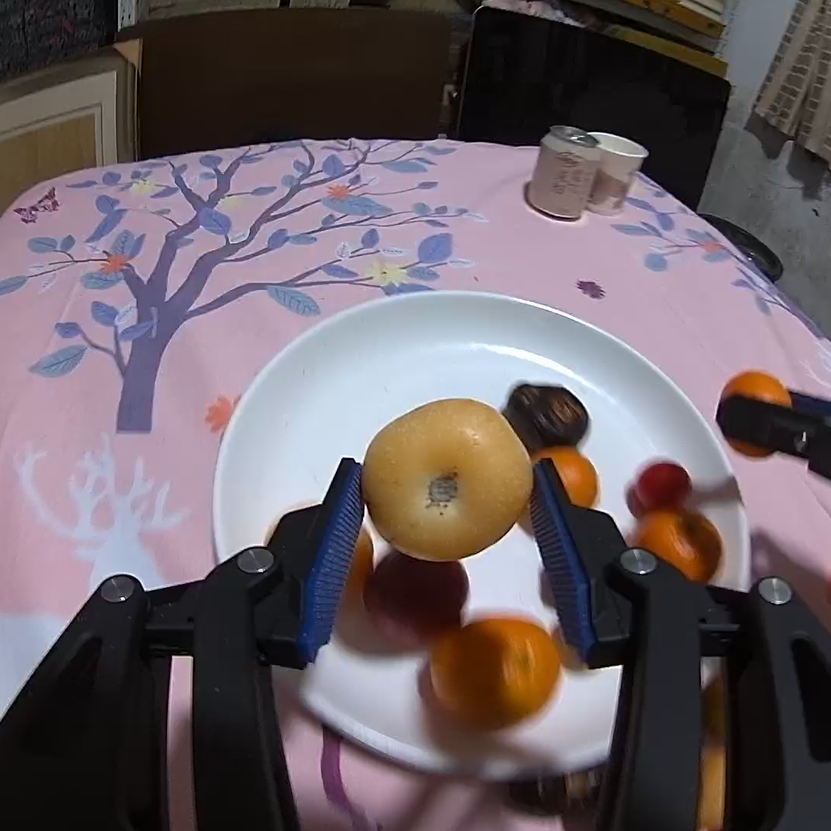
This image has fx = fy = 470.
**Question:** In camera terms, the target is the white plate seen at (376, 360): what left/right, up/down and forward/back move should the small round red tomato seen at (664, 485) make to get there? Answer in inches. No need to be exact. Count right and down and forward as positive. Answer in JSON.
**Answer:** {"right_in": -6, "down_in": -2, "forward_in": 2}

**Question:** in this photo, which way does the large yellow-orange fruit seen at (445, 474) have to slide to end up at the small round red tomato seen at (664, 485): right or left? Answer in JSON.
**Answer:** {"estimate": "right"}

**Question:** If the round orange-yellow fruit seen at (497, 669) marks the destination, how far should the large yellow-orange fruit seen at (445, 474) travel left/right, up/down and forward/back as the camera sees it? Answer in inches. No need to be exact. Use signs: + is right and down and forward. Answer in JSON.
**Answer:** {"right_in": 1, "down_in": 3, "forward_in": 1}

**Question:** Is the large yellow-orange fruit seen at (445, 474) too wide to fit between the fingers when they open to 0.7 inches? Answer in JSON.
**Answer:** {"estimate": true}

